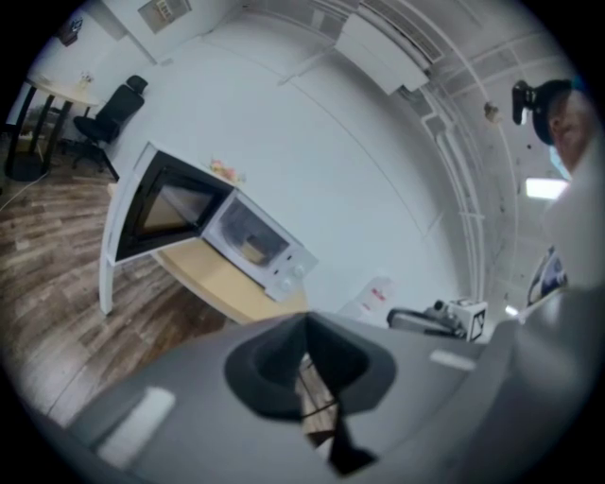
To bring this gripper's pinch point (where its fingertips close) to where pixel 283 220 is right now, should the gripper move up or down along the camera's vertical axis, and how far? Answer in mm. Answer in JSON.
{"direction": "up", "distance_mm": 243}

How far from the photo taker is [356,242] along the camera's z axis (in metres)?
1.459

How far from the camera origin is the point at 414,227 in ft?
5.335

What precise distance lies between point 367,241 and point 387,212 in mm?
429

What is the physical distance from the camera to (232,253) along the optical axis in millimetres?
510

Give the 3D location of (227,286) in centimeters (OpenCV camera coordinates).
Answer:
(-24.4, 14.5, 41.1)

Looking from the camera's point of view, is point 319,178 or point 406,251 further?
point 406,251

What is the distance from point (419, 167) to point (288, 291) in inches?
88.67

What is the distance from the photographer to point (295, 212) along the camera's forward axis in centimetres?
128.5

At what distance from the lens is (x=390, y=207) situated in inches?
58.80

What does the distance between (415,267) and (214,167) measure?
2.451 meters

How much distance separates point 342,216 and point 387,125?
1.353m

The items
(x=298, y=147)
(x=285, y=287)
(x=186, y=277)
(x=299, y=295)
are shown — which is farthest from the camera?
(x=298, y=147)

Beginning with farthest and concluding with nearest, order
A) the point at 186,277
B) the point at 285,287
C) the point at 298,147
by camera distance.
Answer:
the point at 298,147, the point at 285,287, the point at 186,277

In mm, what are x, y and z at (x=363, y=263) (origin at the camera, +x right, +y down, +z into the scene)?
(665, 245, 1517)

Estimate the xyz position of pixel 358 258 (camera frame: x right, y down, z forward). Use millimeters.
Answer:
(598, 187, 1494)

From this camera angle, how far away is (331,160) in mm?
1266

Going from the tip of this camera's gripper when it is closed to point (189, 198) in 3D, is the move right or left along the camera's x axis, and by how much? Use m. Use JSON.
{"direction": "left", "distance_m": 0.292}

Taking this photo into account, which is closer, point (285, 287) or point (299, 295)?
point (285, 287)

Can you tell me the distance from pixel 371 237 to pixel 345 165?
81.0 cm

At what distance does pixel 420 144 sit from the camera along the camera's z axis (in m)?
1.450

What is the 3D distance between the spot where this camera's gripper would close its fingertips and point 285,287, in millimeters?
428

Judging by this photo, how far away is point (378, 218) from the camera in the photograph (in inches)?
58.14

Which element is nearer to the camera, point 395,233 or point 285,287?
point 285,287

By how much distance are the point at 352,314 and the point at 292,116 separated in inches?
84.20

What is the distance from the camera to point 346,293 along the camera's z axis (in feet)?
5.039

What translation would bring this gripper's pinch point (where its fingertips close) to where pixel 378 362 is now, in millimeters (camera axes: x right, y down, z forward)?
(21, -6, -68)
